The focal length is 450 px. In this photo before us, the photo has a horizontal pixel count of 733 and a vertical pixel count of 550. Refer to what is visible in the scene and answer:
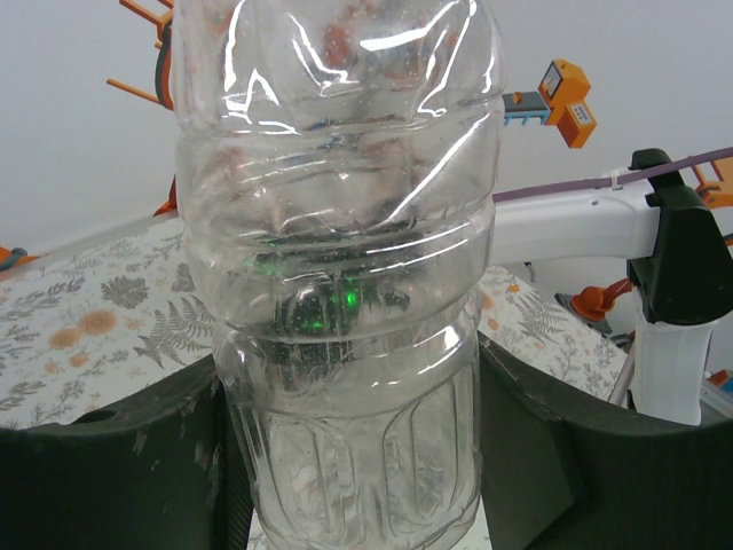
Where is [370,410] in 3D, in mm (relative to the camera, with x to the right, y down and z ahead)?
(2, 26, 87)

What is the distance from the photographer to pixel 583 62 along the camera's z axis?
0.707 metres

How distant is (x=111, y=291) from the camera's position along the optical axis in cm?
60.9

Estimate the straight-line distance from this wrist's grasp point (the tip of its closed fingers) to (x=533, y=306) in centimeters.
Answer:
73.8

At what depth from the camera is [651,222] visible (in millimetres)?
330

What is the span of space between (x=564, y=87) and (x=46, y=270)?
0.836m

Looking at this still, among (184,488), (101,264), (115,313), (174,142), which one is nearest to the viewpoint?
(184,488)

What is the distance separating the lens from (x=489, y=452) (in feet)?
0.358

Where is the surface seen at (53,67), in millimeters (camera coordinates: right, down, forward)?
(-358, -242, 514)

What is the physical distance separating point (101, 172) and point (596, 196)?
636 millimetres

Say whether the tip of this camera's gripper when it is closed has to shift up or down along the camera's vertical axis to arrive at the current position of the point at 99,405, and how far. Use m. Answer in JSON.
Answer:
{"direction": "down", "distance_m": 0.126}

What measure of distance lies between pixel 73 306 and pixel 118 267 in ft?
0.279

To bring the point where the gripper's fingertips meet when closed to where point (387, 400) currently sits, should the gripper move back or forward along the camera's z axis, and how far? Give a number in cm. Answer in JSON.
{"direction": "back", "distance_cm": 6.1}

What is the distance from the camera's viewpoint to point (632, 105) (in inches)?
27.15

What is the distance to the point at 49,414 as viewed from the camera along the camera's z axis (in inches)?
18.89

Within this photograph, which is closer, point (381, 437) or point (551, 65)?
point (381, 437)

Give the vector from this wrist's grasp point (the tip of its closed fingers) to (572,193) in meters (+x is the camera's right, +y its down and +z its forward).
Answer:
(0.167, -0.085, 0.207)

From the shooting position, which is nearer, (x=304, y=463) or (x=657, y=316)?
(x=304, y=463)

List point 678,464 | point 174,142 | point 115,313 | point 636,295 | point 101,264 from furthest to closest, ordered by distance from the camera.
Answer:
point 174,142 > point 101,264 > point 115,313 > point 636,295 > point 678,464

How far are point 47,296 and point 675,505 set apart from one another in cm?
69.2

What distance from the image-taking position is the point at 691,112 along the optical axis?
2.125 ft

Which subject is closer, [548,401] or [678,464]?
[678,464]

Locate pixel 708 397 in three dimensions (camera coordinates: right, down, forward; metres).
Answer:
(0.595, 0.208, 0.763)

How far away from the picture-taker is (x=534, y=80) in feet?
2.512

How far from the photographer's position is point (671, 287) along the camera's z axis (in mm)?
347

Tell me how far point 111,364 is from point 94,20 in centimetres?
40.6

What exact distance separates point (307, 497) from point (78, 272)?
0.649 m
